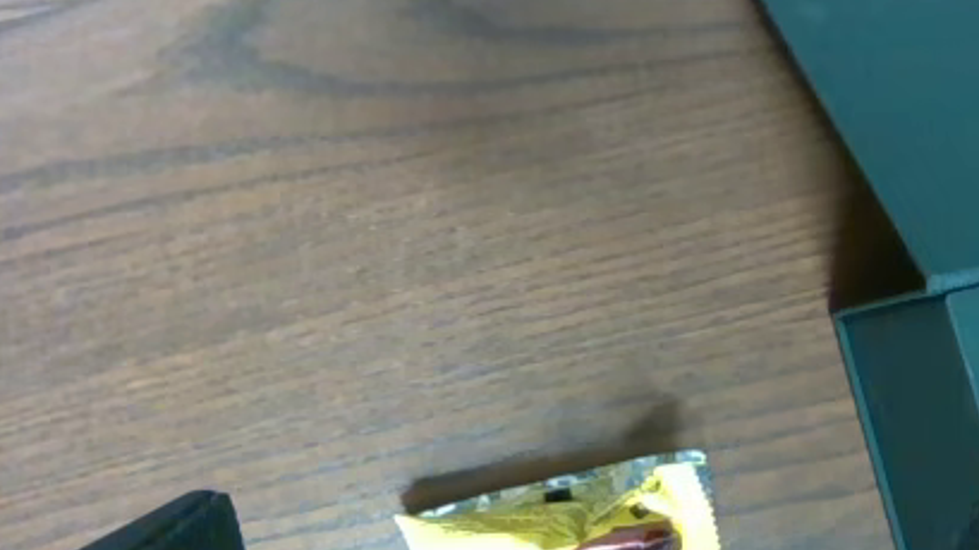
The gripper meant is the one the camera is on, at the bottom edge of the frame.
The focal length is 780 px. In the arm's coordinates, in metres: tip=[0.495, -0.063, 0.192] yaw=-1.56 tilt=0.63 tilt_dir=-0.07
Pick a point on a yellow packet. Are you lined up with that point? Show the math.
Yellow packet: at (503, 546)
Spot straight below the gripper: (554, 443)
Gap right in the picture ≈ -0.016 m
Gap up in the picture ≈ -0.031 m
Picture right, in the arm's axes = (cos(yaw), sin(yaw)) = (cos(-1.56), sin(-1.56)) = (0.011, -1.000)
Picture up, in the arm's axes = (-sin(yaw), cos(yaw)) = (1.000, 0.011)
Move = gap right × picture right + gap up × picture up = -0.016 × (0.011, -1.000) + (-0.031) × (1.000, 0.011) = (-0.031, 0.016) m
Target = tip + move = (0.495, -0.063) + (-0.031, 0.016) = (0.464, -0.047) m
Length of the move = √((-0.031)² + 0.016²) = 0.035 m
Lined up (within 0.02 m)? 0.035 ≥ 0.02, so no
